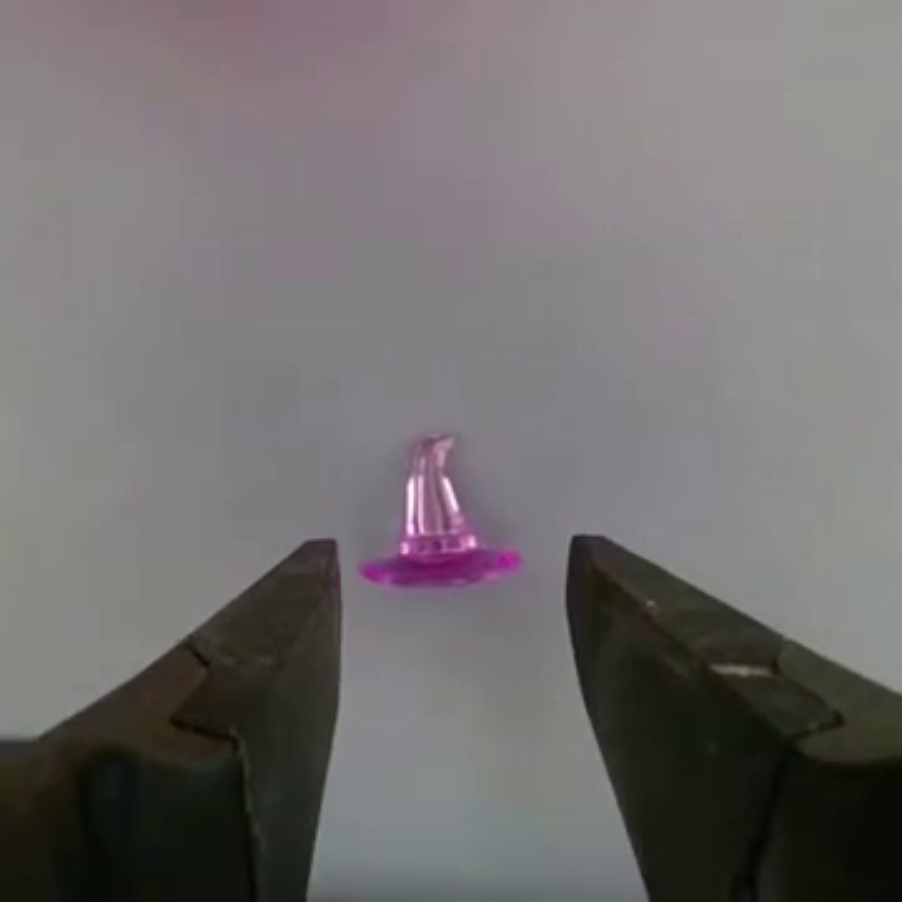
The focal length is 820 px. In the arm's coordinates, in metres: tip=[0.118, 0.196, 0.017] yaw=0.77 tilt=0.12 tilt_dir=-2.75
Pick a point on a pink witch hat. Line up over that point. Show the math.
Pink witch hat: pixel (434, 522)
Where the gripper would land: (456, 534)
Offset right in the picture: about -0.003 m
Offset up in the picture: about 0.001 m
Picture right, in the arm's axes = (cos(yaw), sin(yaw)) = (cos(0.77), sin(0.77)) = (0.718, 0.696)
Picture up, in the arm's axes = (-sin(yaw), cos(yaw)) = (-0.696, 0.718)
Move = offset right * picture right + offset up * picture up = -0.003 * (0.718, 0.696) + 0.001 * (-0.696, 0.718) = (-0.003, -0.001) m
Goal = tip + move = (0.118, 0.196) + (-0.003, -0.001) = (0.115, 0.195) m
Distance to move = sqrt((-0.003)^2 + (-0.001)^2) = 0.003 m
Lined up to begin with (within 0.02 m)? 0.003 < 0.02, so yes
